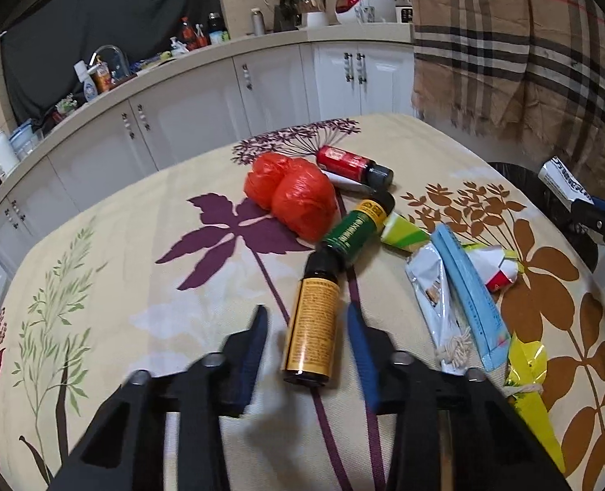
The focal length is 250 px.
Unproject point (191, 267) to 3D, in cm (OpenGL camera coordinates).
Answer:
(-8.1, -1.6, -17.3)

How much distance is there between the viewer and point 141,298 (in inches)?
6.28

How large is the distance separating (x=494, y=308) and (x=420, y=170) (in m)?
0.156

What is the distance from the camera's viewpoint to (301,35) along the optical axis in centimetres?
79.2

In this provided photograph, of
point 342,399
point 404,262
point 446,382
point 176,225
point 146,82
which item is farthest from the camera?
point 146,82

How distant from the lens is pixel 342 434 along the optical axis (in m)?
0.092

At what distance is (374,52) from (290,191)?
0.775 meters

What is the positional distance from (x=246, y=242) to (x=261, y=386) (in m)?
0.104

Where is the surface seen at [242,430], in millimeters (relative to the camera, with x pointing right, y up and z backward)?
(-30, -91, -97)

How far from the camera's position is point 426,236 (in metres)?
0.140

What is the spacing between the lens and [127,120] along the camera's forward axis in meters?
0.712

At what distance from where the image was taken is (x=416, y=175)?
21.3cm

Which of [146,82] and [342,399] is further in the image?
[146,82]

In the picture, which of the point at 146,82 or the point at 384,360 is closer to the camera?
the point at 384,360

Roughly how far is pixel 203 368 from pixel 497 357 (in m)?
0.141

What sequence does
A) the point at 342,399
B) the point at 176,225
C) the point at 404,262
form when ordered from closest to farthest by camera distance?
1. the point at 342,399
2. the point at 404,262
3. the point at 176,225

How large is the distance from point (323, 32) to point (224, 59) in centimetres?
39.6

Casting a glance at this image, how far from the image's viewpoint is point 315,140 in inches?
11.13

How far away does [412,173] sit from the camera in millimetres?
216

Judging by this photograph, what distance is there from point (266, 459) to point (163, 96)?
1.065 metres

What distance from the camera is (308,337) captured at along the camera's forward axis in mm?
108

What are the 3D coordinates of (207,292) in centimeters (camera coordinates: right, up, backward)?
(-6.3, -3.1, -15.6)

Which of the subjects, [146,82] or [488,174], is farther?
[146,82]
